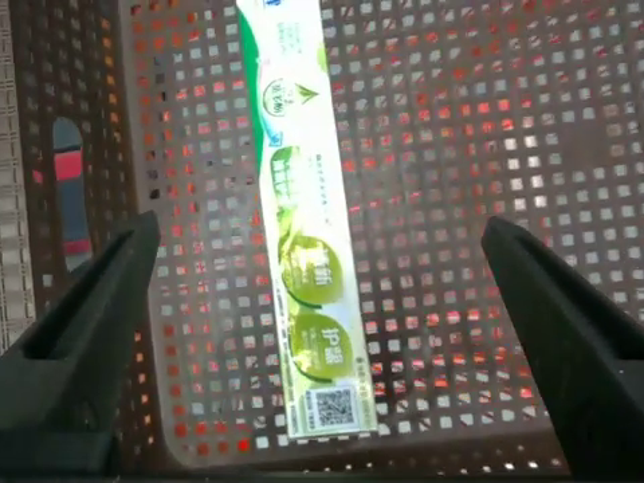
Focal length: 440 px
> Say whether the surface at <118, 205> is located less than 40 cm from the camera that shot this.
Yes.
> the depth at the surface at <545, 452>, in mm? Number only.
233
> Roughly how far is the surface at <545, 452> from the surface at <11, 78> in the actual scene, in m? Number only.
0.311
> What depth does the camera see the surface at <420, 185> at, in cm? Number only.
24.7
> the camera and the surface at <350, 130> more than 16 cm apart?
Yes.
